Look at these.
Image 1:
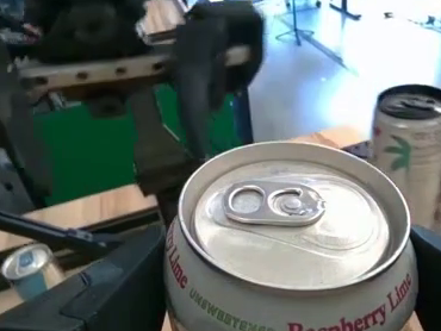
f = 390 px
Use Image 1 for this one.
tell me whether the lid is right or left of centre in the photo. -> Right
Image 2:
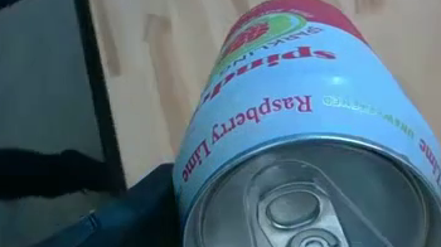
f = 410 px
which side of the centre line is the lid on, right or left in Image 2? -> Right
